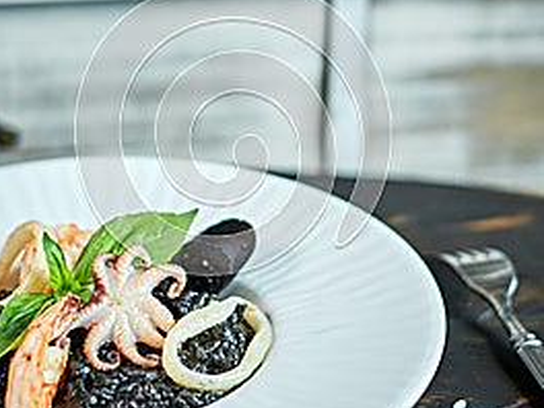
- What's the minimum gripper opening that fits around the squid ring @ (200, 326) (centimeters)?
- About 5.1 cm
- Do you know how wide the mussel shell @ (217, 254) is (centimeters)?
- About 2.5 cm
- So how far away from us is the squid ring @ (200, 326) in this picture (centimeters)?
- About 103.2 cm
